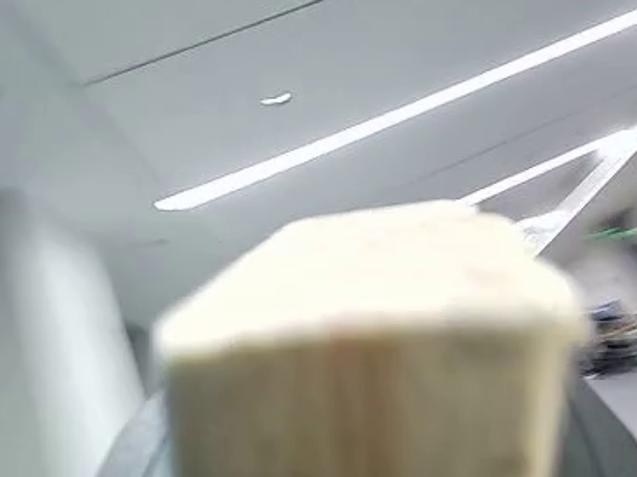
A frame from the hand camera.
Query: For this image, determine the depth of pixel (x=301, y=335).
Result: 5.2 centimetres
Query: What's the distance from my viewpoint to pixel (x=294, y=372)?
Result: 5.2 centimetres
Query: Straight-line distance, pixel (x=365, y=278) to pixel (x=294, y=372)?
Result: 1.4 centimetres
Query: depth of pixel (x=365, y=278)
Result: 6.0 centimetres
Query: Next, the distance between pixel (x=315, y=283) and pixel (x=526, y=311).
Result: 2.4 centimetres
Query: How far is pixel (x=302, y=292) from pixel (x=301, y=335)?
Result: 0.8 centimetres
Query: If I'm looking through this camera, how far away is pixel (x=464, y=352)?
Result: 4.9 centimetres
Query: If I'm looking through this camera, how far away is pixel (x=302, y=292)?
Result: 5.9 centimetres
